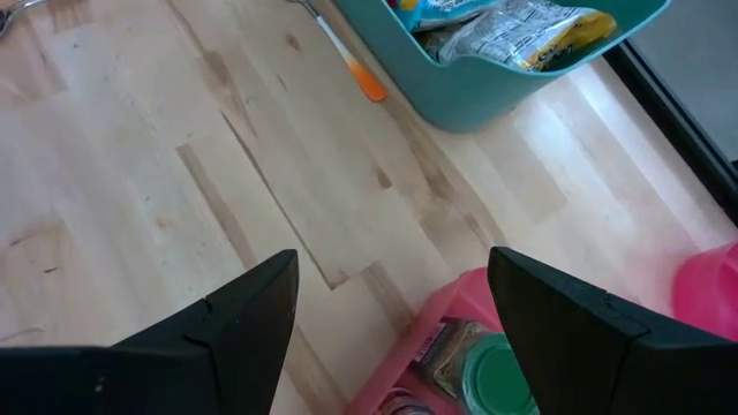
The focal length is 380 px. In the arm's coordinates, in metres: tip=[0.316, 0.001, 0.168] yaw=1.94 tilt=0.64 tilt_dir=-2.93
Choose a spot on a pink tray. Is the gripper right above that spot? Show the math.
Pink tray: pixel (462, 300)
Going straight down, the gripper lands at: (354, 294)
Error right in the image ≈ 0.064 m
Error up in the image ≈ -0.006 m
Image right, in the arm's axes = (cos(yaw), sin(yaw)) = (cos(1.94), sin(1.94)) = (-0.361, 0.933)
Image up, in the arm's axes = (-sin(yaw), cos(yaw)) = (-0.933, -0.361)
Move = error right · image right + error up · image up = 0.064 · (-0.361, 0.933) + (-0.006) · (-0.933, -0.361) = (-0.018, 0.062) m
Target = tip + move = (0.316, 0.001) + (-0.018, 0.062) = (0.298, 0.063) m
Length of the move = √((-0.018)² + 0.062²) = 0.065 m
Lined up (within 0.02 m)? 0.065 ≥ 0.02, so no
